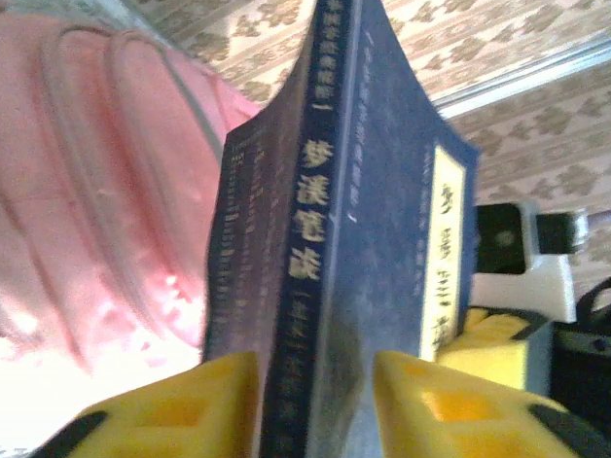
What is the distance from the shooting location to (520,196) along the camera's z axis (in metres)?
0.792

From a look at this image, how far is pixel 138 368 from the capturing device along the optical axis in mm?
235

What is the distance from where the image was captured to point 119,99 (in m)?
0.248

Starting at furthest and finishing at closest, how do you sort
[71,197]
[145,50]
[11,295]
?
[145,50] > [71,197] > [11,295]

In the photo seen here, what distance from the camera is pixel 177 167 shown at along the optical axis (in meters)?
0.258

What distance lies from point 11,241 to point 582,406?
297 millimetres

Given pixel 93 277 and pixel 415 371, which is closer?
pixel 415 371

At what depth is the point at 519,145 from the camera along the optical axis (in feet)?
2.674

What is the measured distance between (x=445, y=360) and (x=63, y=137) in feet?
0.794

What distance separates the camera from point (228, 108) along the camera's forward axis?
40.6 cm

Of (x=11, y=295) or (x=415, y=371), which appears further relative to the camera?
(x=11, y=295)

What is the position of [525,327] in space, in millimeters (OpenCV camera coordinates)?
(99, 44, 167)

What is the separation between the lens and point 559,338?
18.6 centimetres

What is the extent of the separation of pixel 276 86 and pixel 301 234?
731 millimetres

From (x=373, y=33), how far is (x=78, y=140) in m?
0.205

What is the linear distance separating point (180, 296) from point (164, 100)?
0.144 metres

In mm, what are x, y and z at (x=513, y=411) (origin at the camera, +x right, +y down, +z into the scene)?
(35, 30, 62)

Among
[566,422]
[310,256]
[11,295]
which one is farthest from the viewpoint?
[11,295]

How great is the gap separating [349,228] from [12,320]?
0.658 ft

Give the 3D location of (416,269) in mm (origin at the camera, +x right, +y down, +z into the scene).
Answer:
(38, 14, 130)

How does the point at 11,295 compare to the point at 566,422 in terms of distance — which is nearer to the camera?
the point at 566,422

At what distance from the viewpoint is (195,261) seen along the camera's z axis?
9.86 inches

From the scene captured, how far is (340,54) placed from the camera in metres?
0.092
